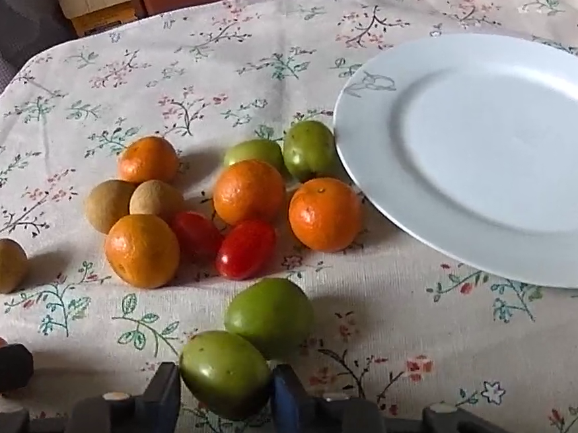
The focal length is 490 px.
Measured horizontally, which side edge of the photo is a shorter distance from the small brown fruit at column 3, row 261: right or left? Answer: left
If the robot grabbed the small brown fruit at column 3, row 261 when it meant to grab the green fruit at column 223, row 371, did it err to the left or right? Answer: left
